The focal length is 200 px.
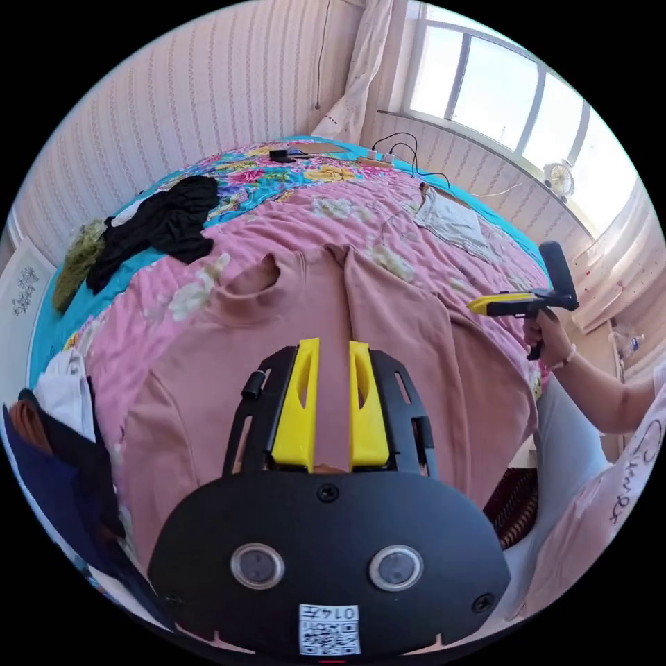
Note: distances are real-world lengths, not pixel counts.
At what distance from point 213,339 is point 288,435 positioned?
24.0cm

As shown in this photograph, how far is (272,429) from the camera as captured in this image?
68 millimetres

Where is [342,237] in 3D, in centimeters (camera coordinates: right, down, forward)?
(1.5, -20.5, 36.1)

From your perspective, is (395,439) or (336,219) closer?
(395,439)

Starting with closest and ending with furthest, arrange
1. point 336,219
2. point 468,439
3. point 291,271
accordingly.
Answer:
point 468,439, point 291,271, point 336,219

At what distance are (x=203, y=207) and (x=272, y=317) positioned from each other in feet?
1.597

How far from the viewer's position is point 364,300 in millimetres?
284

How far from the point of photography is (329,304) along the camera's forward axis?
0.291 m

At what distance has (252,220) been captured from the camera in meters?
0.382

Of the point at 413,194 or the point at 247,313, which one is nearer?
the point at 247,313

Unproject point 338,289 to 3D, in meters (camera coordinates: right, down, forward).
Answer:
(0.006, -0.079, 0.304)

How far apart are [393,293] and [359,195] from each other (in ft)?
1.276

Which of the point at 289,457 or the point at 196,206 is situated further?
the point at 196,206

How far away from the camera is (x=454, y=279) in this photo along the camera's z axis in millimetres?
342

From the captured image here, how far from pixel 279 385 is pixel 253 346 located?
0.603 feet

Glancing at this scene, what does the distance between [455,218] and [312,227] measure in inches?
18.05

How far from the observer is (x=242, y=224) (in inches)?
14.84

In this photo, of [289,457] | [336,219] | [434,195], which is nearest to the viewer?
[289,457]

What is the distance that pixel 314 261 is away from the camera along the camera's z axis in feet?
1.072

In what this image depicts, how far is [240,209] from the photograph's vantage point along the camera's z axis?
16.46 inches

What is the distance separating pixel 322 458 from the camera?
19.6cm

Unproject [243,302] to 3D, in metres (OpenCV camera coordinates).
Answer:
(-0.127, -0.051, 0.249)
